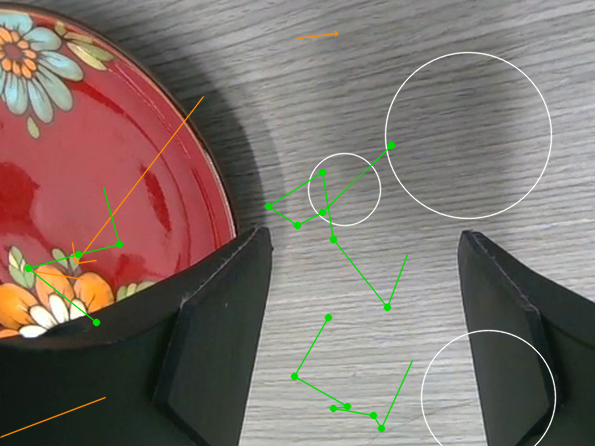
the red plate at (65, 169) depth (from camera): 19 cm
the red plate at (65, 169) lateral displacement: 11 cm to the left
